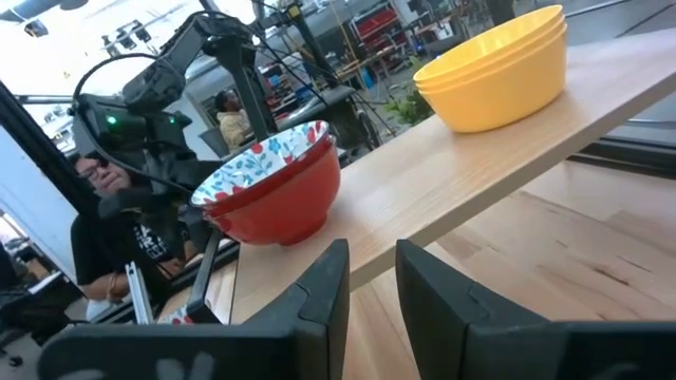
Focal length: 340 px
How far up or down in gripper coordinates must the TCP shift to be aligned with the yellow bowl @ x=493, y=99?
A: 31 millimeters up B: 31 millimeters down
A
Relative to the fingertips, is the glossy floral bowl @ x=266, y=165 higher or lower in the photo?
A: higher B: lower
A
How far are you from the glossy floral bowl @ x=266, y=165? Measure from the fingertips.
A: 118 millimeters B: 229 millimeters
B
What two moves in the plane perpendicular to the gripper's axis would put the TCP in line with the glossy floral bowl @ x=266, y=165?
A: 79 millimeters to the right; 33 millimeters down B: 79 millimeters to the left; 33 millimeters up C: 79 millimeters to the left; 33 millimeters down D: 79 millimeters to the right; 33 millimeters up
C
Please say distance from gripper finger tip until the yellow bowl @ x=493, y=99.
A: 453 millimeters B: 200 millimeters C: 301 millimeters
B
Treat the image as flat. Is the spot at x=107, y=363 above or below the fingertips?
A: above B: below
B
